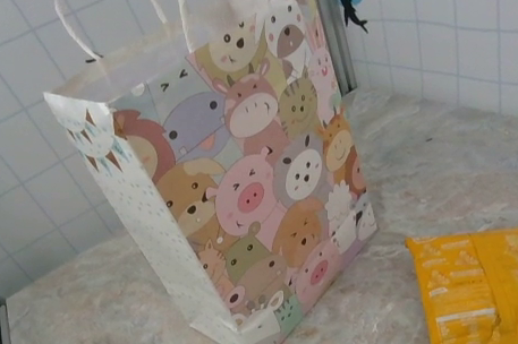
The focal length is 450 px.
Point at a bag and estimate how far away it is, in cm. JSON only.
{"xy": [220, 153], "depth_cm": 31.3}
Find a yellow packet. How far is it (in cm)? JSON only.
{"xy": [502, 293], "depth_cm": 36.2}
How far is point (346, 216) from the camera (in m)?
0.45
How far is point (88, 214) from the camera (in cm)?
72.9
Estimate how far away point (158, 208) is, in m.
0.31
